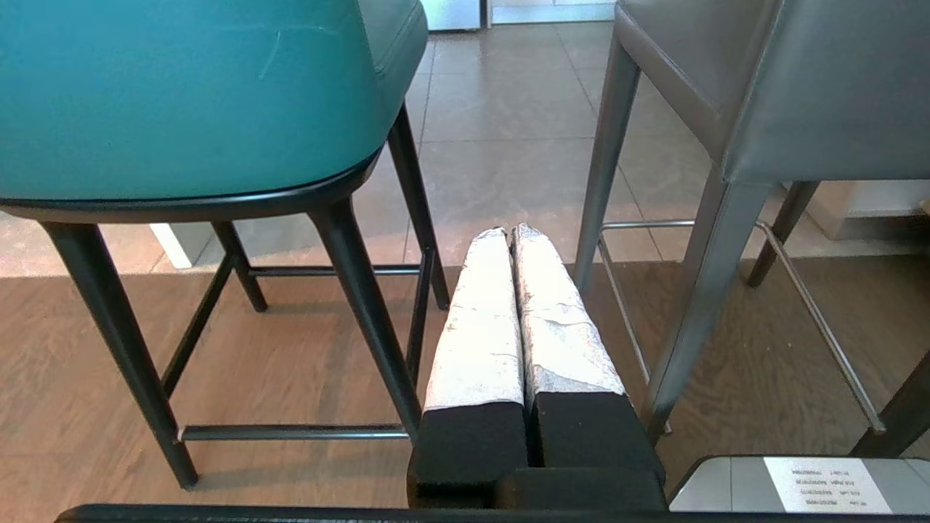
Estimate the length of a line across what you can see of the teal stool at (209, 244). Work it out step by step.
Actual span ≈ 53.0 cm
Opposite edges: (53, 244), (435, 244)
Span in pixels = 435 − 53 = 382 px
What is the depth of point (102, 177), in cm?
35.1
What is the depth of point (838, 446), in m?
0.76
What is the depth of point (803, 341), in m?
0.91
